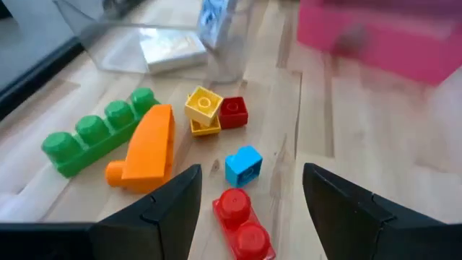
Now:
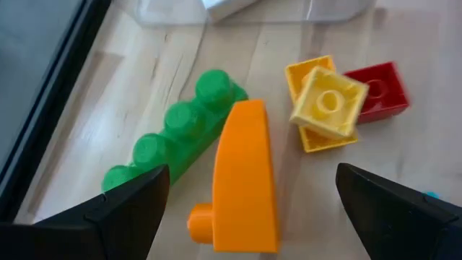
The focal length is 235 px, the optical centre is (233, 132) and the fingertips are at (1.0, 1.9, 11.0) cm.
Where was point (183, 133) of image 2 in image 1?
[117, 115]
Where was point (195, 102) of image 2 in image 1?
[128, 102]
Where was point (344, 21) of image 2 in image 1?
[226, 83]
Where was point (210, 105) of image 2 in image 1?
[137, 107]
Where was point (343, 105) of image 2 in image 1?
[210, 104]
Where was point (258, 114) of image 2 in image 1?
[166, 110]
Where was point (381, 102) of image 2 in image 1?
[235, 112]
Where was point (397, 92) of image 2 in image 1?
[242, 108]
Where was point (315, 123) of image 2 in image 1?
[195, 110]
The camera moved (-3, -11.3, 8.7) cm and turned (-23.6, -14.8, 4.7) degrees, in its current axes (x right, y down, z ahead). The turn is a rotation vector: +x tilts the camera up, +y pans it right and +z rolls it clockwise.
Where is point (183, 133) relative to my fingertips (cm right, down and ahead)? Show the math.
Same point in image 1: (117, 115)
Lens distortion: small
Without the rotation = (117, 115) rotated by (23.6, 14.8, -4.7) degrees = (173, 23)
Parallax in y = 23 − 133 = -110 px
Pixels from centre = 23 − 132 = -109 px
Depth = (focal length × move down − pixels from centre × move ahead) / parallax = (235 × (-11.3) − (-109) × 8.7) / (-110) = (-2655.5 − (-948.3)) / (-110) = -1707.2 / (-110) = 15.5 cm
Right of the camera = (x − centre x) × depth / focal length = (183 − 233) × 15.5 / 235 = -3.3 cm
Down from the camera = (y − centre y) × depth / focal length = (133 − 132) × 15.5 / 235 = 0.1 cm
Offset = (right, down, depth) − fingertips = (-3.3, 0.1, 15.5) − (1.0, 1.9, 11.0) = (-4.3, -1.8, 4.5) cm
Is that point where the fingertips would close? no
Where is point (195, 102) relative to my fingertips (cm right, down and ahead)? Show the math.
Same point in image 1: (128, 102)
Lens distortion: small
Without the rotation = (128, 102) rotated by (23.6, 14.8, -4.7) degrees = (180, 6)
Parallax in y = 6 − 102 = -96 px
Pixels from centre = 6 − 132 = -126 px
Depth = (focal length × move down − pixels from centre × move ahead) / parallax = (235 × (-11.3) − (-126) × 8.7) / (-96) = (-2655.5 − (-1096.2)) / (-96) = -1559.3 / (-96) = 16.2 cm
Right of the camera = (x − centre x) × depth / focal length = (195 − 233) × 16.2 / 235 = -2.6 cm
Down from the camera = (y − centre y) × depth / focal length = (102 − 132) × 16.2 / 235 = -2.1 cm
Offset = (right, down, depth) − fingertips = (-2.6, -2.1, 16.2) − (1.0, 1.9, 11.0) = (-3.6, -4.0, 5.2) cm
Is that point where the fingertips would close? no
